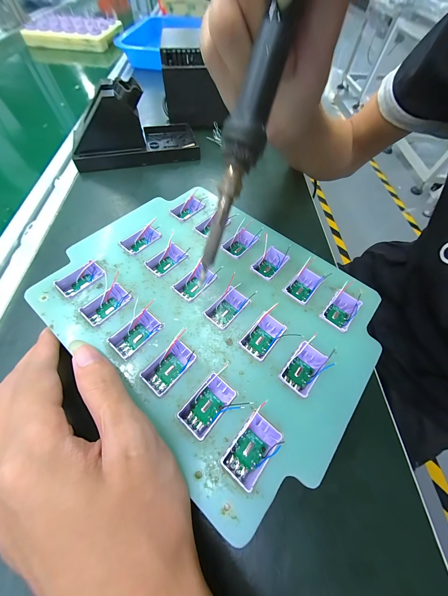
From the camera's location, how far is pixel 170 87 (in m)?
0.293

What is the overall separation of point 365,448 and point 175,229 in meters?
0.222

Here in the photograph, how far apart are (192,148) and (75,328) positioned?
0.274 m

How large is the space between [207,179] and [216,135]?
9.5 centimetres

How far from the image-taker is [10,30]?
0.551 m

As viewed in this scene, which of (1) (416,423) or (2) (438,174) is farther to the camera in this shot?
(2) (438,174)

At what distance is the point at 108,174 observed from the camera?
27.5 cm

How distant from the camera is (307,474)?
0.353 ft

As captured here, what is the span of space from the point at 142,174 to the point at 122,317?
22.4cm

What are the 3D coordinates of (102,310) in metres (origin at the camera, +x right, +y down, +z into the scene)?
(-0.088, 0.009, 0.154)

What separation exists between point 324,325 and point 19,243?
0.298 m

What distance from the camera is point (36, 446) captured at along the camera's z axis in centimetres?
8.5

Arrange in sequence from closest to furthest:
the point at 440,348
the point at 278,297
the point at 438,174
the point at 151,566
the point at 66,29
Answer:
1. the point at 151,566
2. the point at 278,297
3. the point at 440,348
4. the point at 66,29
5. the point at 438,174

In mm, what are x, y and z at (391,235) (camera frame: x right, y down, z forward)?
(1220, -459, 1541)

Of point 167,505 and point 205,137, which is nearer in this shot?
point 167,505

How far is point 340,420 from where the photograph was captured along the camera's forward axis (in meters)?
0.121

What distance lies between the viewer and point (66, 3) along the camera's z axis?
704mm

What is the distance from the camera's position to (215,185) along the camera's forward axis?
276mm

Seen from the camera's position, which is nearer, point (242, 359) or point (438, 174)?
point (242, 359)

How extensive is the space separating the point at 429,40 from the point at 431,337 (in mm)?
328

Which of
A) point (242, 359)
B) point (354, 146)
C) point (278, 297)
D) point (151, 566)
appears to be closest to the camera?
point (151, 566)

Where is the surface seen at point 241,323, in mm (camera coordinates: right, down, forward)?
(12, 18, 148)

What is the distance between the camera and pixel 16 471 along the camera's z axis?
79mm
